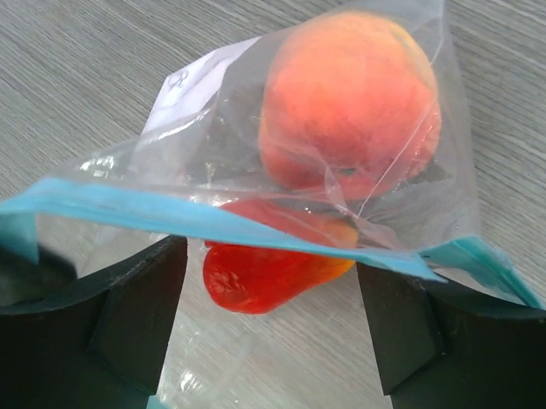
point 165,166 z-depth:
224mm
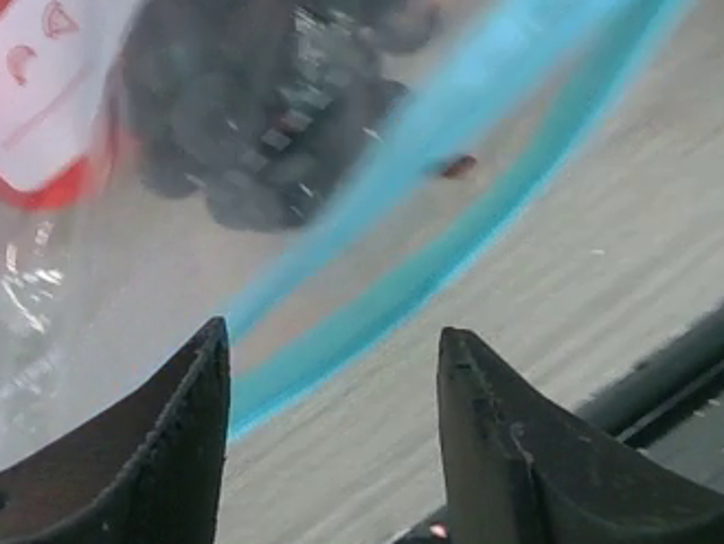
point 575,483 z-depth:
78mm
